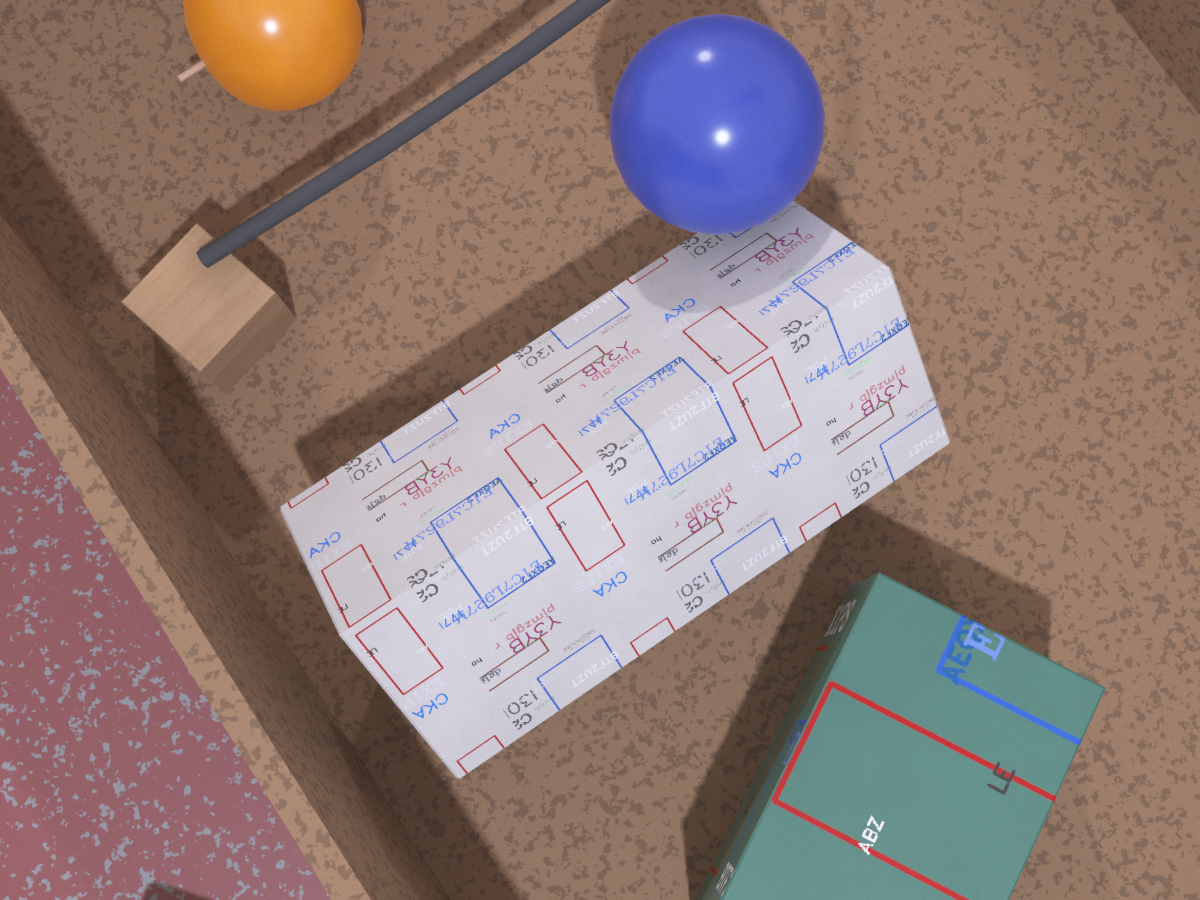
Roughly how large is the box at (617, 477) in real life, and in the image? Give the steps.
Real span ≈ 19.1 cm
Edges: (354, 653), (897, 291)
Span in pixels = √((897 - 354)² + (653 - 291)²) = 653 px
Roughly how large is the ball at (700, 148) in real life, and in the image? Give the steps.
Real span ≈ 6.5 cm
Edges: (656, 215), (777, 33)
Span in pixels = √((777 - 656)² + (215 - 33)²) = 219 px
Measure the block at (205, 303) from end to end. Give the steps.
Real span ≈ 4.9 cm
Edges: (159, 262), (262, 354)
Span in pixels = √((262 - 159)² + (354 - 262)²) = 138 px
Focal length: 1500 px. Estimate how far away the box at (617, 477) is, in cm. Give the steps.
Depth = focal length × real span / span in pixels = 1500 × 19.1 / 653 = 43.9 cm
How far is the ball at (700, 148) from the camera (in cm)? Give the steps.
Depth = focal length × real span / span in pixels = 1500 × 6.5 / 219 = 44.5 cm
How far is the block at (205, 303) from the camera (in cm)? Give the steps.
Depth = focal length × real span / span in pixels = 1500 × 4.9 / 138 = 53.3 cm
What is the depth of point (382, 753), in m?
0.518
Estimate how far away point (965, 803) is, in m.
0.454
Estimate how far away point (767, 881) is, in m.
0.450
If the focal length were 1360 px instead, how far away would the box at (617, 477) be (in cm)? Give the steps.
Depth = focal length × real span / span in pixels = 1360 × 19.1 / 653 = 39.8 cm
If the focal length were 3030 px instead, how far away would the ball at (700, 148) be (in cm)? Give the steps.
Depth = focal length × real span / span in pixels = 3030 × 6.5 / 219 = 89.9 cm
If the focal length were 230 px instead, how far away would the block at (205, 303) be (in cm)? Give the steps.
Depth = focal length × real span / span in pixels = 230 × 4.9 / 138 = 8.2 cm
